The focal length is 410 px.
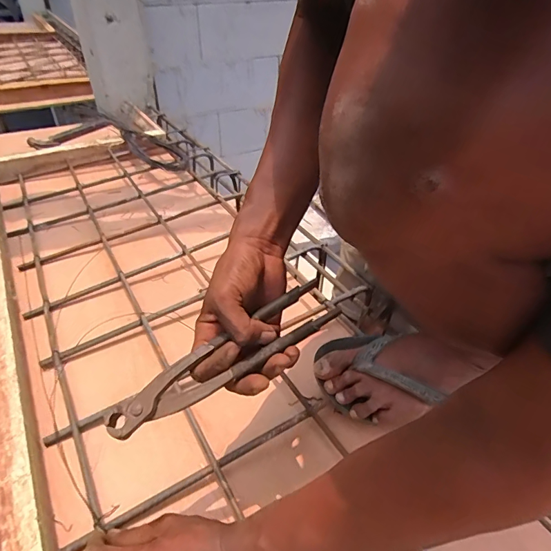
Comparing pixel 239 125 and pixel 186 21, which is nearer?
pixel 186 21

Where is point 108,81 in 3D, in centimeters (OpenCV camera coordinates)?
(-59.2, -69.1, 145.6)

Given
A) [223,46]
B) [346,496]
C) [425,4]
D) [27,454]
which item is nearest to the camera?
[425,4]

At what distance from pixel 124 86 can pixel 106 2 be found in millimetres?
245

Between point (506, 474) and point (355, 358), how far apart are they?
296 mm

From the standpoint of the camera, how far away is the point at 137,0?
4.607 feet

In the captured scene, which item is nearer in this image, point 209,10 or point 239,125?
point 209,10

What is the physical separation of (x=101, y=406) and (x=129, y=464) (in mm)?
90

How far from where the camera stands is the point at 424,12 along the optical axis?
14.2 centimetres

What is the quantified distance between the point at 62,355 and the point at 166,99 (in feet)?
4.697

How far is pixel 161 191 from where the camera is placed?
0.995 metres

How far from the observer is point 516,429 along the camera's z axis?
213 mm

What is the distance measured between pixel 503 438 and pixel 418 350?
0.935ft

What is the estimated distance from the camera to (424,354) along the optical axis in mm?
495

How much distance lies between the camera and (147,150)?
1.186m

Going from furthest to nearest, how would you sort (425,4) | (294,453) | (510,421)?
1. (294,453)
2. (510,421)
3. (425,4)

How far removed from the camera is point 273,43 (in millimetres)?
2028

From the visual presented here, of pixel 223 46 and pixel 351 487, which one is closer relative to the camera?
pixel 351 487

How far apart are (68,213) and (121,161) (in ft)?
0.866

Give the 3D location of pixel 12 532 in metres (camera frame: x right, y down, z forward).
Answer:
(-0.243, 0.237, 0.378)

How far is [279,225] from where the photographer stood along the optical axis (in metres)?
0.402

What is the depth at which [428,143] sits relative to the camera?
0.466 feet

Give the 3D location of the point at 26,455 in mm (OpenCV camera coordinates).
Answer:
(-265, 192, 437)
